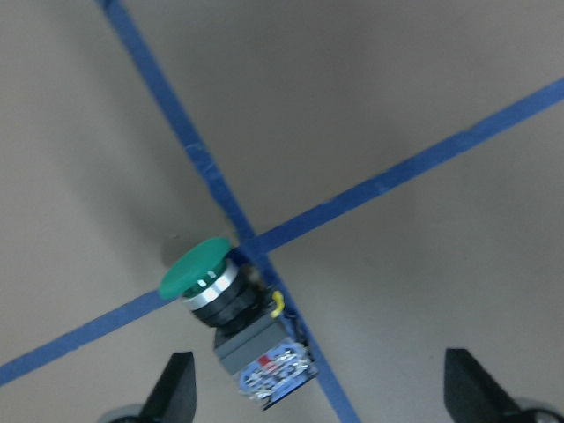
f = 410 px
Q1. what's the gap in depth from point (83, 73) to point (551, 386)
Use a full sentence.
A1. Taking point (83, 73) as the reference, point (551, 386) is farther away by 1.7in.

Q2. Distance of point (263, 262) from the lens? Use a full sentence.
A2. The distance between the lens and point (263, 262) is 8.1in.

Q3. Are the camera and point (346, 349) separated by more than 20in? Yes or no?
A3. no

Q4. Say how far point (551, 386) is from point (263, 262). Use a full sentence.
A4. The segment joining point (551, 386) and point (263, 262) has a length of 7.1in.

